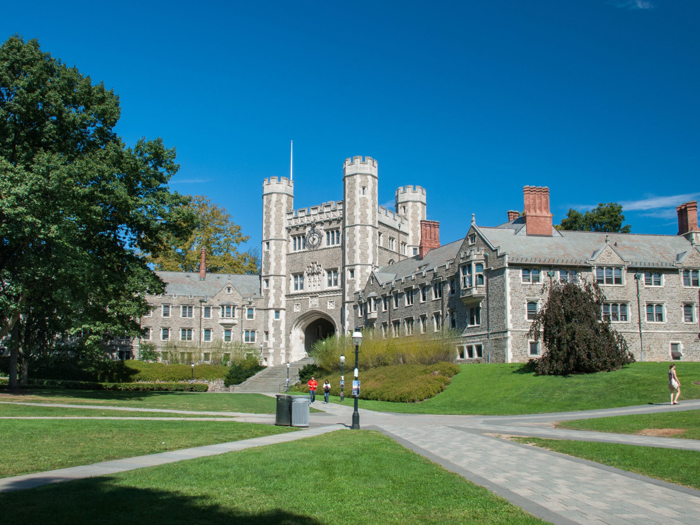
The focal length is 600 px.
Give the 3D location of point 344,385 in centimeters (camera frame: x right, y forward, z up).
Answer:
(-37, 4259, -868)

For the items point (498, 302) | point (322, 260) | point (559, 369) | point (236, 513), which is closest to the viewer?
point (236, 513)

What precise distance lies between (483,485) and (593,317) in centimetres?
2502

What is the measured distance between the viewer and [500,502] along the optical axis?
7.90 m

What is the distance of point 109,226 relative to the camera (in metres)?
30.6

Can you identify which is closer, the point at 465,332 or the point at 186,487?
the point at 186,487

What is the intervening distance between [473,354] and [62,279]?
1079 inches

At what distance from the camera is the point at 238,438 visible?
48.7 feet

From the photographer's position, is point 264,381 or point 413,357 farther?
point 264,381

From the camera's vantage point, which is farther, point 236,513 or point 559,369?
point 559,369

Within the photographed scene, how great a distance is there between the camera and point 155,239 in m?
31.6

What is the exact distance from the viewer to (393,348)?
44.6 meters

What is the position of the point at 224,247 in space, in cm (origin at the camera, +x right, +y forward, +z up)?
(-1596, 7652, 185)

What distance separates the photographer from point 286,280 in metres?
68.3

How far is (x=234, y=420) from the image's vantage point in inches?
780

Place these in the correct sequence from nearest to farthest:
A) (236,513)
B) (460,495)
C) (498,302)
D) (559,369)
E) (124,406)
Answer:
(236,513) < (460,495) < (124,406) < (559,369) < (498,302)

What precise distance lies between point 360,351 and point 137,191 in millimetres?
22241

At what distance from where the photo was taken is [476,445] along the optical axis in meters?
14.2

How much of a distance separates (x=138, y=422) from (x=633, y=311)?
34.6 meters

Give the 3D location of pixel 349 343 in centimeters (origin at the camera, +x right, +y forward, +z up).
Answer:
(-4, 4898, -660)

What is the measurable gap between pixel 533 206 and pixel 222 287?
3800 cm

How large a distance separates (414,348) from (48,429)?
29.9 meters

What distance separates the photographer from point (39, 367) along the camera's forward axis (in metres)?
54.7
